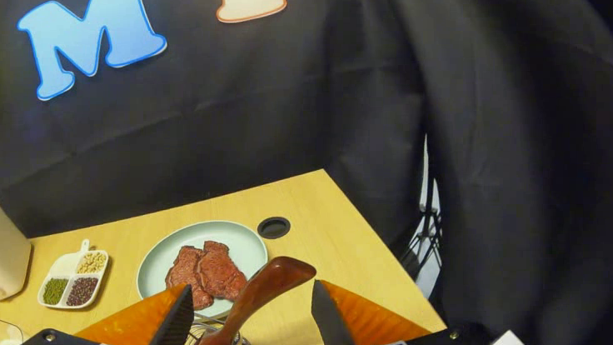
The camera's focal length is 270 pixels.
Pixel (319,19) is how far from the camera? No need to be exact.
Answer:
Roughly 53 cm.
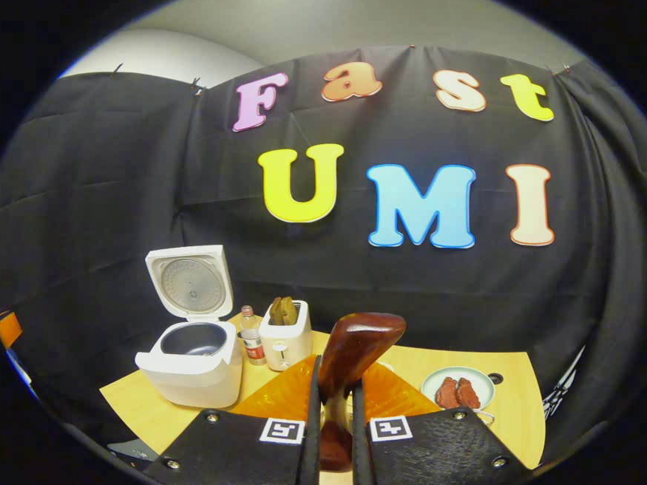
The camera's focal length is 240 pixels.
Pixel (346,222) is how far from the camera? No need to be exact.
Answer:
Roughly 77 cm.
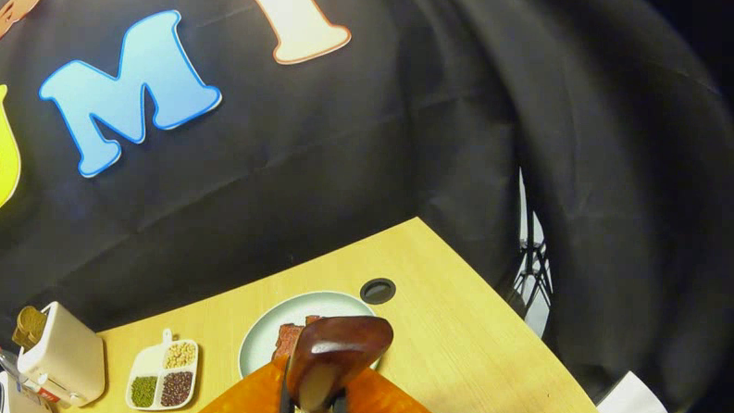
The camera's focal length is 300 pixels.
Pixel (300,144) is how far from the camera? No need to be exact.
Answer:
Roughly 55 cm.
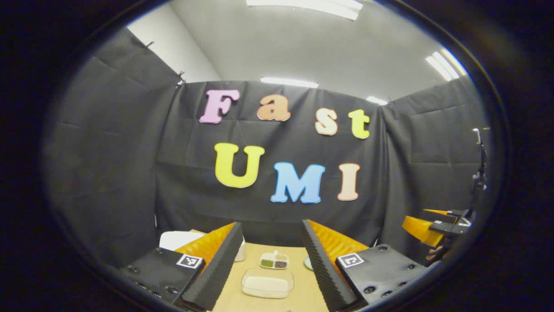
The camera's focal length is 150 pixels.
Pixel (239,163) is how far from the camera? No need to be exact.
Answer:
Roughly 100 cm.
